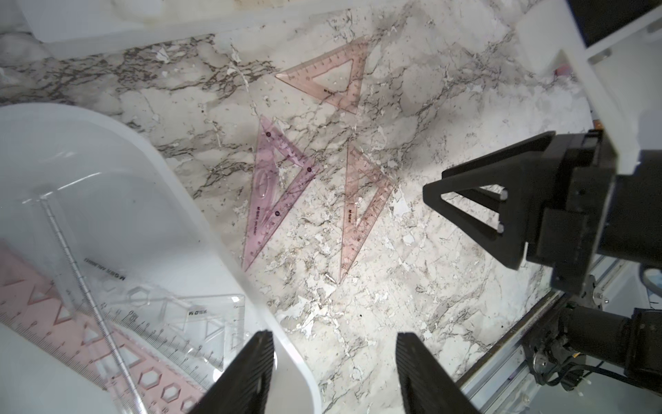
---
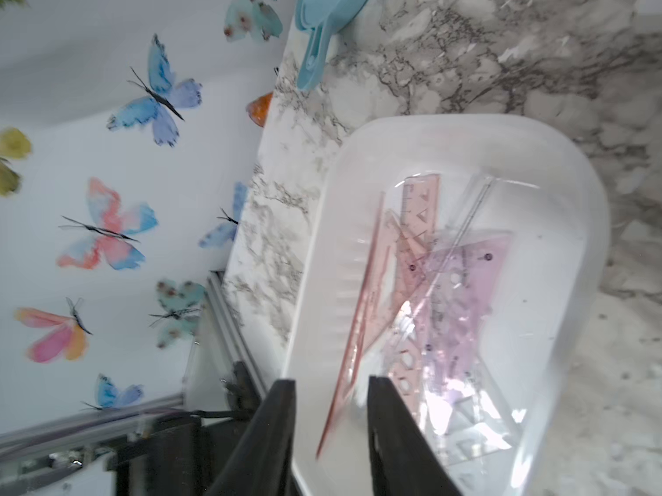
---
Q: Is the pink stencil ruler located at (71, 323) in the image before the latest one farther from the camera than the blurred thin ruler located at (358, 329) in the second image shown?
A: nope
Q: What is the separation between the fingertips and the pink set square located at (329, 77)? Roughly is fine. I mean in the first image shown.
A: 229 mm
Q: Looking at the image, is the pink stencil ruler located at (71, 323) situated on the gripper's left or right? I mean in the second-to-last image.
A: left
